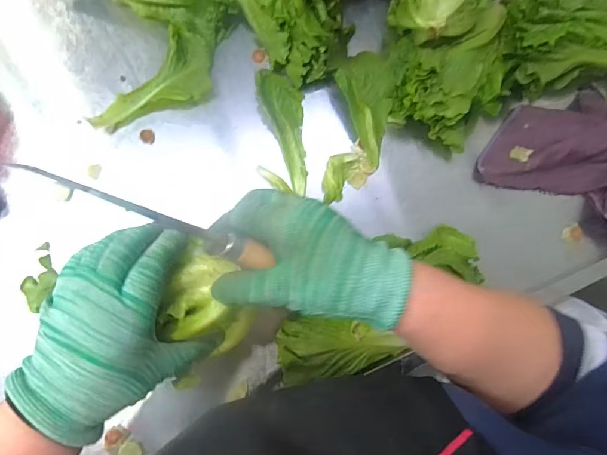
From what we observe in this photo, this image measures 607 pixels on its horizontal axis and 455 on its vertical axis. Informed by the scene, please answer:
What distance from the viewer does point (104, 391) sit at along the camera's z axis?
9.20 inches

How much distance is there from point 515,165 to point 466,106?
118 millimetres

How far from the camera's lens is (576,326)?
260 millimetres

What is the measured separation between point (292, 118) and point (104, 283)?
11.68 inches

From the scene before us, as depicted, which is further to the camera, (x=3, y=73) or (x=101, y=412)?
(x=3, y=73)

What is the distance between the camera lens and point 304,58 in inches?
17.89

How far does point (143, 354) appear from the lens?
0.242m

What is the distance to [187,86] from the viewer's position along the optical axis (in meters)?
0.462

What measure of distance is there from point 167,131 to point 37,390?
13.00 inches

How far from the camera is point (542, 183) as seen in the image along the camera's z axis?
0.487 meters

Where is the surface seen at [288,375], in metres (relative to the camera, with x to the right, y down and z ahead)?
(-0.016, 0.158, 0.420)

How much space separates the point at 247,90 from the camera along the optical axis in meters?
0.487

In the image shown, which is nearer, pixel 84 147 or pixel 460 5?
pixel 460 5

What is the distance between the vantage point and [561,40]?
17.69 inches

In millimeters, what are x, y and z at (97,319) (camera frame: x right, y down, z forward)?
(-121, 54, 230)

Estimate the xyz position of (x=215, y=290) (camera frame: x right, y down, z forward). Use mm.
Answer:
(-56, 40, 250)

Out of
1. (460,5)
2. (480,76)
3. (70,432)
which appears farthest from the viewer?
(480,76)

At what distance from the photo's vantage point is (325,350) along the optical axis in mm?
427

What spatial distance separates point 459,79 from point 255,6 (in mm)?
249

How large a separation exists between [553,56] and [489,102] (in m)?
0.087

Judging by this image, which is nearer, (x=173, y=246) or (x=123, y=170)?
(x=173, y=246)

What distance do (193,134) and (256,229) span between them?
0.981ft

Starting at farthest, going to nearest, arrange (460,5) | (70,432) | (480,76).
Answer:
1. (480,76)
2. (460,5)
3. (70,432)
